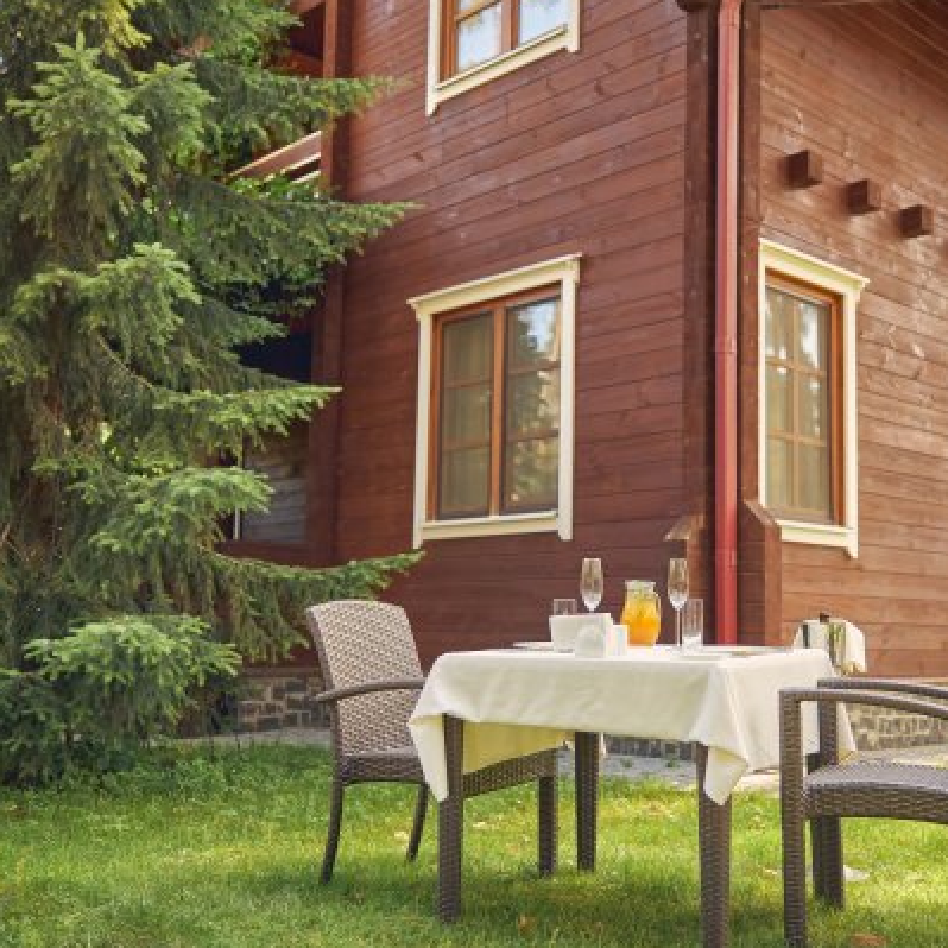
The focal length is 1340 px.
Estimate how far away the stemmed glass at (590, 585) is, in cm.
379.4
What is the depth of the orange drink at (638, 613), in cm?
377.1
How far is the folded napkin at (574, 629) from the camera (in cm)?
370.9
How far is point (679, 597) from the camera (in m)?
3.715
